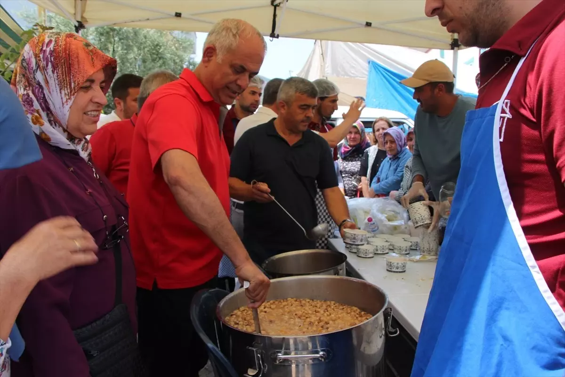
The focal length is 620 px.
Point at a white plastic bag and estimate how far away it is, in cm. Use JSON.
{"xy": [379, 215], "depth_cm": 313.0}
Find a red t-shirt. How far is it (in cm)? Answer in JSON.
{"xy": [155, 198], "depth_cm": 216.6}
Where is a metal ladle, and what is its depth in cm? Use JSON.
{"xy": [313, 232], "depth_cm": 279.3}
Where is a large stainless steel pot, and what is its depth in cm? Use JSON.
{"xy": [305, 264], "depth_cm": 259.7}
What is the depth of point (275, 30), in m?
4.228
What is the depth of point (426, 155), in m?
3.067
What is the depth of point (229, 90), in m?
2.260
